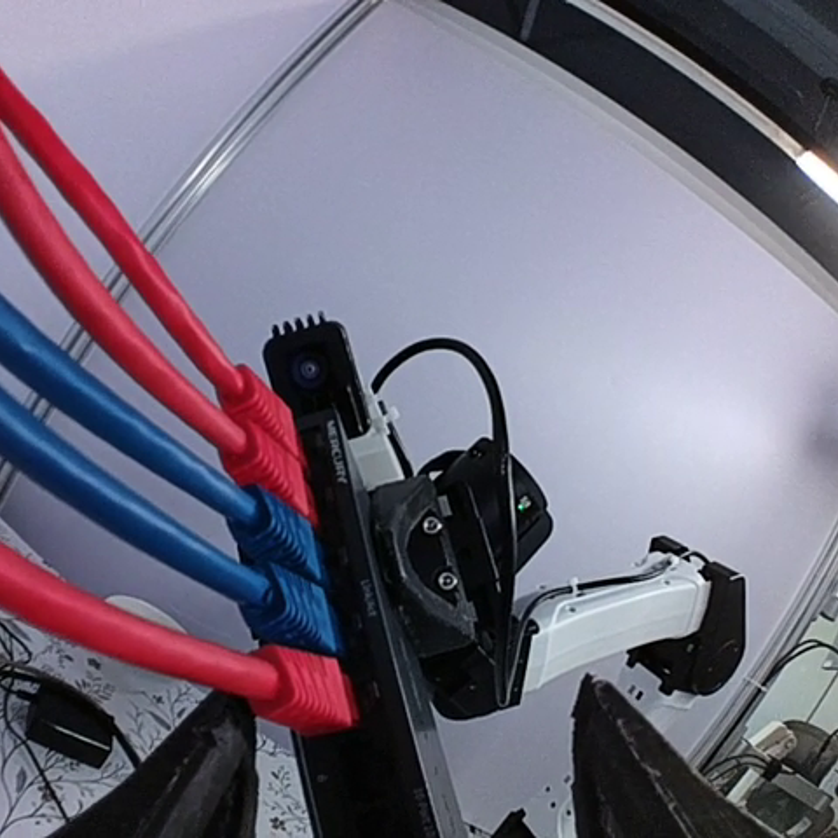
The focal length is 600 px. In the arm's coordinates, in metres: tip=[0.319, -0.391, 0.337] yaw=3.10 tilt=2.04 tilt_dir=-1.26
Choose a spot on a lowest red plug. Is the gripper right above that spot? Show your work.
Lowest red plug: pixel (301, 688)
Where the gripper would land: (322, 826)
Offset right in the image ≈ -0.018 m
Offset up in the image ≈ -0.015 m, after correcting for the viewing angle (in raw pixels, the point is above the landing spot)
Image right, in the arm's axes = (cos(yaw), sin(yaw)) = (cos(3.10), sin(3.10)) = (-0.999, 0.042)
Image up, in the arm's axes = (-sin(yaw), cos(yaw)) = (-0.042, -0.999)
Move = offset right · image right + offset up · image up = -0.018 · (-0.999, 0.042) + (-0.015) · (-0.042, -0.999) = (0.019, 0.014) m
Goal = tip + move = (0.319, -0.391) + (0.019, 0.014) = (0.338, -0.377) m
Length of the move = √(0.019² + 0.014²) = 0.024 m
Lined up (within 0.02 m)? 0.024 ≥ 0.02, so no
